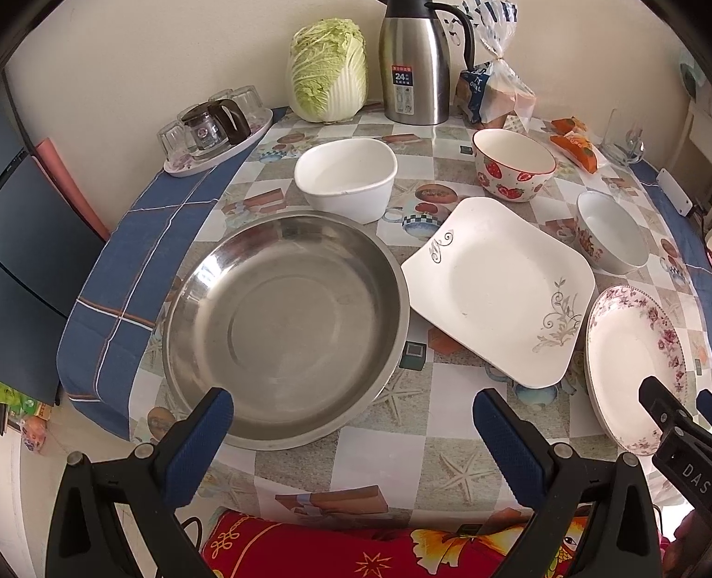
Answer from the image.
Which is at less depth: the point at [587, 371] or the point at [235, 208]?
point at [587, 371]
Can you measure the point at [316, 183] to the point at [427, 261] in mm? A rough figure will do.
178
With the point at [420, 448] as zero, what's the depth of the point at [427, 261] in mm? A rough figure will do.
69
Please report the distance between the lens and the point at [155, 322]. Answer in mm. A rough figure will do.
284
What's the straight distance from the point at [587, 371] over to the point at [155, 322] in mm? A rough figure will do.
456
